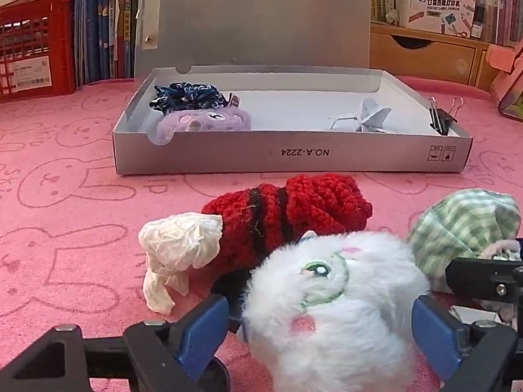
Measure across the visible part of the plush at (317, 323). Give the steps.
Physical size ≈ 5.7 cm
Edges: (243, 324), (410, 322)
Size in pixels = sqrt((410 - 243)^2 + (324 - 322)^2) = 167 px
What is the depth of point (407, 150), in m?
0.33
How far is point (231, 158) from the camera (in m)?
0.30
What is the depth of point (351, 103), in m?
0.47
